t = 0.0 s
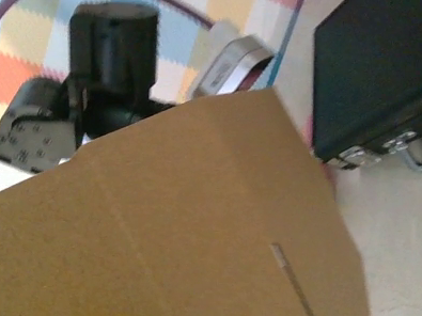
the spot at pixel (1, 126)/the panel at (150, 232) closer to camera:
The panel at (150, 232)
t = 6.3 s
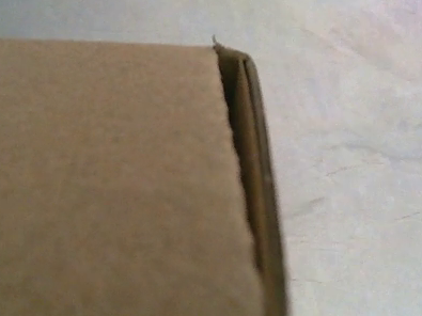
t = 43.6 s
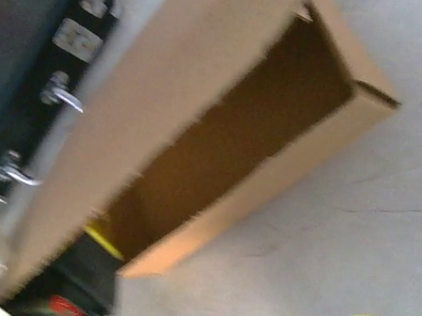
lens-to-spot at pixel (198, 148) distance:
31.1 centimeters
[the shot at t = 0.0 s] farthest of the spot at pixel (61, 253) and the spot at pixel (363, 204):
The spot at pixel (363, 204)
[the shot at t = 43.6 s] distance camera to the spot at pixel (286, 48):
29.2 centimeters
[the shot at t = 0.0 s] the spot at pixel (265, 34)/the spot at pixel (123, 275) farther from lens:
The spot at pixel (265, 34)
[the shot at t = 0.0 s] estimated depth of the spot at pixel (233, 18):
85.0 centimeters
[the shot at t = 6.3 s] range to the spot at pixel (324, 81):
39.8 centimeters
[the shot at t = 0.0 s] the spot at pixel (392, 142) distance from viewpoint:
45.3 centimeters
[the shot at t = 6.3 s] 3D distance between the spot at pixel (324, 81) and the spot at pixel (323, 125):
4.2 centimeters
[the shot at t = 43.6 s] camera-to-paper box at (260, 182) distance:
23.6 centimeters
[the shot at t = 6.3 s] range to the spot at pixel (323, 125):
38.8 centimeters
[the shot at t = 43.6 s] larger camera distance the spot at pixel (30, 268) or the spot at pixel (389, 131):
The spot at pixel (389, 131)
